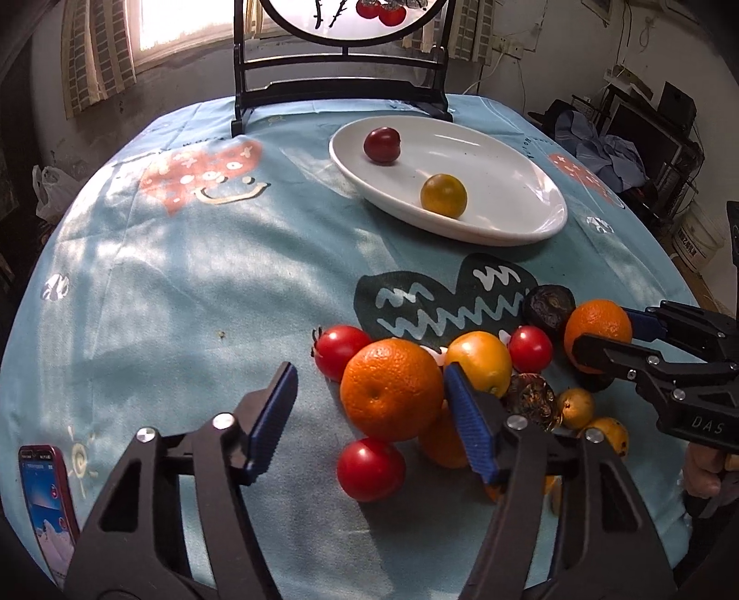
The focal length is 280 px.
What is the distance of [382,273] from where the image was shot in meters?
0.194

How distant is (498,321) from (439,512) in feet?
0.424

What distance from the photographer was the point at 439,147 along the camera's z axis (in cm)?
32.9

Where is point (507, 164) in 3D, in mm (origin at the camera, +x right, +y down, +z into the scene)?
(183, -171, 317)

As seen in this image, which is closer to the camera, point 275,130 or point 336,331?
point 336,331

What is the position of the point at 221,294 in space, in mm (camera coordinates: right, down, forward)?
(-98, 1, 170)

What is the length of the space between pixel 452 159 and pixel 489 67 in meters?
1.030

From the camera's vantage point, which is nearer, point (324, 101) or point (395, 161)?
point (395, 161)

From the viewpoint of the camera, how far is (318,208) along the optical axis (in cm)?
23.0

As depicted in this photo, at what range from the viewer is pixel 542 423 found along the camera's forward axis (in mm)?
118

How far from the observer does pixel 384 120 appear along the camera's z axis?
0.316 meters

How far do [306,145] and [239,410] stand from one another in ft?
1.035

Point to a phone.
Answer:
(46, 503)

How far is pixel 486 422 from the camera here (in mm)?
75

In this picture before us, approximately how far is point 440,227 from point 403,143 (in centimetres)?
19.2

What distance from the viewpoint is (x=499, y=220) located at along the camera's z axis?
0.795 feet

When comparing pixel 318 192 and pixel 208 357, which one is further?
pixel 318 192

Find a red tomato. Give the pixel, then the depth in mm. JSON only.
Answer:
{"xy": [371, 470], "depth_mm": 100}

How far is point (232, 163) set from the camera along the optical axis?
27.3 centimetres
